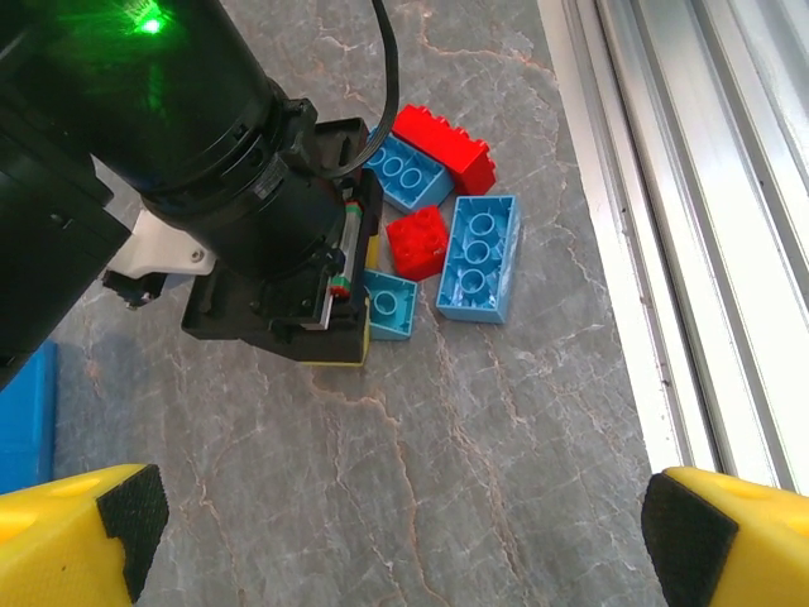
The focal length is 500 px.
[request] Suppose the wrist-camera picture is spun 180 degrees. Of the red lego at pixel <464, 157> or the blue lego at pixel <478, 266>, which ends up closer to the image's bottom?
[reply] the red lego
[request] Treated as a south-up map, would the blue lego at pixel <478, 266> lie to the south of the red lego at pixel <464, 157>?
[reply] no
